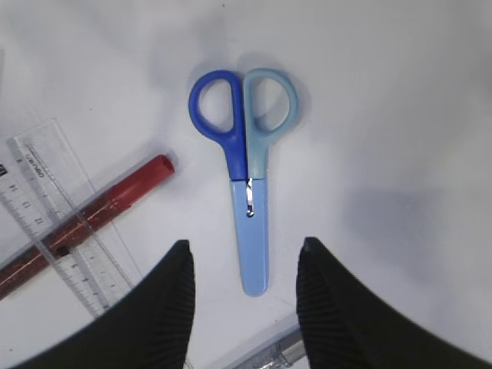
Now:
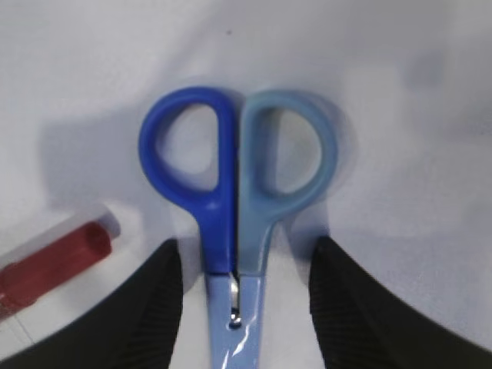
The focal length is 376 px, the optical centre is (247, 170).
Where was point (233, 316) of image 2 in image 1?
[249, 211]
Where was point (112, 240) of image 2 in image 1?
[174, 166]
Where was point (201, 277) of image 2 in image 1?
[227, 184]
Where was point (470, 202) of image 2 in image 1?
[379, 125]
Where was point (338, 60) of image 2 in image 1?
[293, 50]
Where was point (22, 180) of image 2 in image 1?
[123, 134]
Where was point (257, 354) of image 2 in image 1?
[265, 235]
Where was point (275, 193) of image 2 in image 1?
[265, 130]
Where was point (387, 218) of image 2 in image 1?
[333, 140]
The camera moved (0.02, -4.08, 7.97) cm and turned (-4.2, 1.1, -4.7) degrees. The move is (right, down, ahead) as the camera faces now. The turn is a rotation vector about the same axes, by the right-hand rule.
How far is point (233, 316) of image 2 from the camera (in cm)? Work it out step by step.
Same point in image 1: (249, 211)
Lens distortion: small
Without the rotation = (249, 211) rotated by (4.2, -1.1, 4.7) degrees = (240, 183)
Shift in y = 183 - 316 = -133 px
Pixels from centre = 183 - 170 = 13 px
Depth = (focal length * move down - pixels from centre * move ahead) / shift = (376 * (-4.08) - 13 * 7.97) / (-133) = (-1534.08 - 103.61) / (-133) = -1637.69 / (-133) = 12.3 cm
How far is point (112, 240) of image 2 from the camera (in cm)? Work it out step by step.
Same point in image 1: (174, 166)
Lens distortion: small
Without the rotation = (174, 166) rotated by (4.2, -1.1, 4.7) degrees = (168, 132)
Shift in y = 132 - 240 = -108 px
Pixels from centre = 132 - 170 = -38 px
Depth = (focal length * move down - pixels from centre * move ahead) / shift = (376 * (-4.08) - (-38) * 7.97) / (-108) = (-1534.08 - (-302.86)) / (-108) = -1231.22 / (-108) = 11.4 cm
